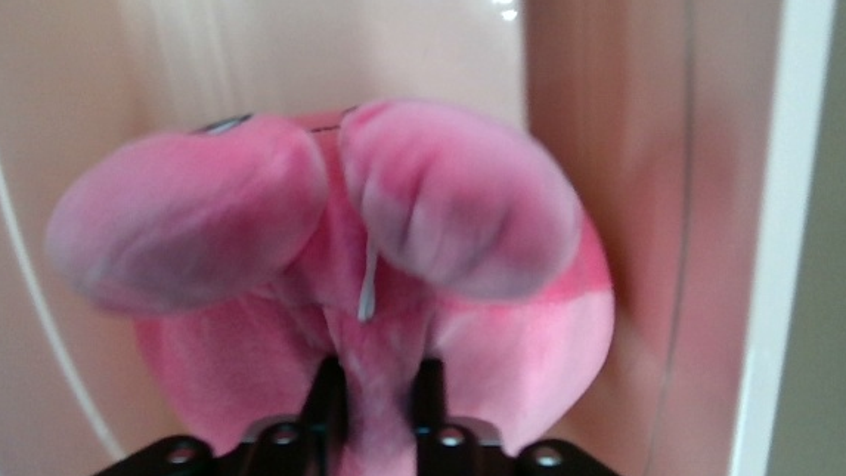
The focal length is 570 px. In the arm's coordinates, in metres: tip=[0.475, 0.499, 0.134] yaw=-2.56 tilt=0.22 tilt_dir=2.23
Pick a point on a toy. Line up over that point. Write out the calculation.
Toy: at (377, 291)
Spot straight below the gripper: (385, 396)
Offset right in the image ≈ -0.002 m
Offset up in the image ≈ 0.032 m
Image right, in the arm's axes = (cos(yaw), sin(yaw)) = (cos(-2.56), sin(-2.56)) = (-0.836, -0.549)
Image up, in the arm's axes = (-sin(yaw), cos(yaw)) = (0.549, -0.836)
Move = offset right × image right + offset up × image up = -0.002 × (-0.836, -0.549) + 0.032 × (0.549, -0.836) = (0.019, -0.026) m
Target = tip + move = (0.475, 0.499) + (0.019, -0.026) = (0.494, 0.473) m
Length of the move = √(0.019² + (-0.026)²) = 0.032 m
Lined up before the move (within 0.02 m)? 0.032 ≥ 0.02, so no
